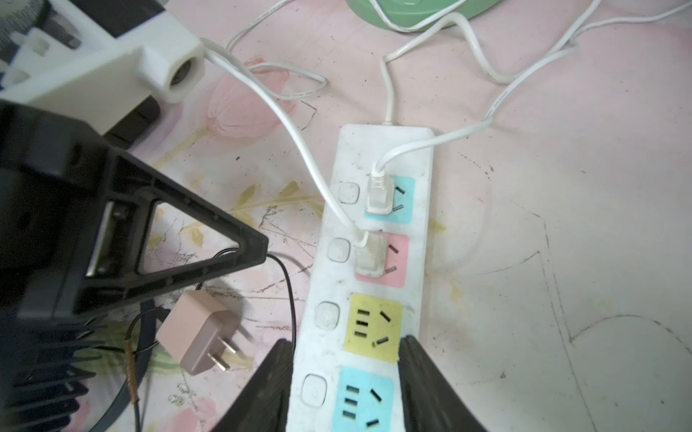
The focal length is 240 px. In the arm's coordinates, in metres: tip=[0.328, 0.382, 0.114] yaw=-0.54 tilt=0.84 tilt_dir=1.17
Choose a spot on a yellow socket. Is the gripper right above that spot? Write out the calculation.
Yellow socket: pixel (373, 327)
Going straight down, the gripper lands at: (359, 336)
Offset right in the image ≈ 0.009 m
Offset up in the image ≈ 0.006 m
Image right, in the arm's axes = (cos(yaw), sin(yaw)) = (cos(-0.54), sin(-0.54)) = (0.858, -0.514)
Image up, in the arm's axes = (-sin(yaw), cos(yaw)) = (0.514, 0.858)
Move = offset right · image right + offset up · image up = 0.009 · (0.858, -0.514) + 0.006 · (0.514, 0.858) = (0.011, 0.001) m
Target = tip + move = (0.328, 0.382) + (0.011, 0.001) = (0.339, 0.383) m
Length of the move = √(0.011² + 0.001²) = 0.011 m
Lined up (within 0.02 m)? 0.011 < 0.02, so yes
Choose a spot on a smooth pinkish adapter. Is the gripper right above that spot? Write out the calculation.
Smooth pinkish adapter: pixel (194, 336)
Going straight down, the gripper lands at: (359, 336)
Offset right in the image ≈ -0.124 m
Offset up in the image ≈ -0.003 m
Image right, in the arm's axes = (cos(yaw), sin(yaw)) = (cos(-0.54), sin(-0.54)) = (0.858, -0.514)
Image up, in the arm's axes = (-sin(yaw), cos(yaw)) = (0.514, 0.858)
Move = offset right · image right + offset up · image up = -0.124 · (0.858, -0.514) + (-0.003) · (0.514, 0.858) = (-0.108, 0.061) m
Target = tip + move = (0.328, 0.382) + (-0.108, 0.061) = (0.220, 0.443) m
Length of the move = √((-0.108)² + 0.061²) = 0.124 m
Lined up (within 0.02 m)? 0.124 ≥ 0.02, so no
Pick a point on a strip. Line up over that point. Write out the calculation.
Strip: pixel (355, 149)
Going straight down, the gripper lands at: (359, 336)
Offset right in the image ≈ -0.001 m
Offset up in the image ≈ 0.131 m
Image right, in the arm's axes = (cos(yaw), sin(yaw)) = (cos(-0.54), sin(-0.54)) = (0.858, -0.514)
Image up, in the arm's axes = (-sin(yaw), cos(yaw)) = (0.514, 0.858)
Move = offset right · image right + offset up · image up = -0.001 · (0.858, -0.514) + 0.131 · (0.514, 0.858) = (0.066, 0.113) m
Target = tip + move = (0.328, 0.382) + (0.066, 0.113) = (0.394, 0.495) m
Length of the move = √(0.066² + 0.113²) = 0.131 m
Lined up already (within 0.02 m)? 0.131 ≥ 0.02, so no
